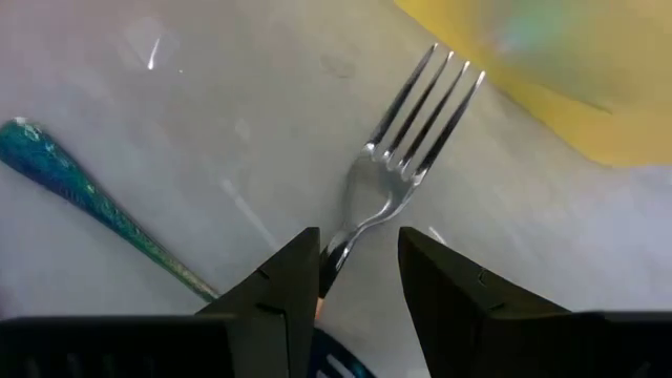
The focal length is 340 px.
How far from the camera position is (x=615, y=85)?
0.123 metres

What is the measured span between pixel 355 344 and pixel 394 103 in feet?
0.282

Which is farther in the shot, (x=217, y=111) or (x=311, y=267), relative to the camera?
(x=217, y=111)

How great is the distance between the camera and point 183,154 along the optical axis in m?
0.127

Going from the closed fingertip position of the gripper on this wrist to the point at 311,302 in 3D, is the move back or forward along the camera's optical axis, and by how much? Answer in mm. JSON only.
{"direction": "back", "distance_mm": 27}

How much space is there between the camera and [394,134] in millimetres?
125

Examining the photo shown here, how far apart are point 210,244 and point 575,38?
0.507ft

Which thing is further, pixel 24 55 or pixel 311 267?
pixel 24 55

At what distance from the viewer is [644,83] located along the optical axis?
0.123m

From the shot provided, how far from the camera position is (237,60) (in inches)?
5.26

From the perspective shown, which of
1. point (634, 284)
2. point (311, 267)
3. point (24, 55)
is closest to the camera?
point (311, 267)

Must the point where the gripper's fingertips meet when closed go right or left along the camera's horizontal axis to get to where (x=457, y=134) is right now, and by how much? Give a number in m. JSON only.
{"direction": "right", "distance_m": 0.033}

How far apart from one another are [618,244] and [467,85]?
0.247 ft

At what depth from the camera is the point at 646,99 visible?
0.400 feet

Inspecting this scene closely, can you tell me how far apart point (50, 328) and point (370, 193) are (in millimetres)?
96

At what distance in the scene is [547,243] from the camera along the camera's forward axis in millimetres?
116

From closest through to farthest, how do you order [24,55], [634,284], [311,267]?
[311,267], [634,284], [24,55]

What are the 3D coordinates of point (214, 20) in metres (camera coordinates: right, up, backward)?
(-0.050, 0.068, -0.138)

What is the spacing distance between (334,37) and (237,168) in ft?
0.208

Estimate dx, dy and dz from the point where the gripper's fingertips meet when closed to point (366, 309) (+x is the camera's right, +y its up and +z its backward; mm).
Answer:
(-1, -22, -5)

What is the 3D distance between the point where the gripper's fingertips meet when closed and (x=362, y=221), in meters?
0.012

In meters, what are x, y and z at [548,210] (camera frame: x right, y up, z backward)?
(0.073, -0.007, -0.118)

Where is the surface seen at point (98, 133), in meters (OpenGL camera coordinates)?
(-0.092, 0.021, -0.130)

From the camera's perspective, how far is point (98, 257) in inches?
4.78

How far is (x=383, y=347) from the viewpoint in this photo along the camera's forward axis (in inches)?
4.40

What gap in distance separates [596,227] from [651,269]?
2.1cm
